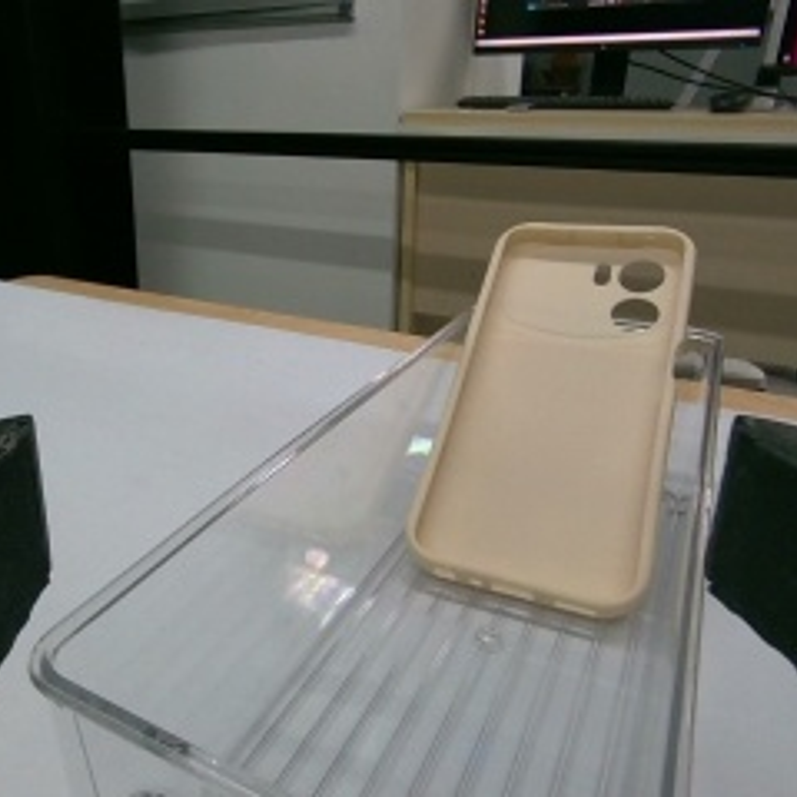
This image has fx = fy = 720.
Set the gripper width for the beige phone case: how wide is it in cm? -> 7.9
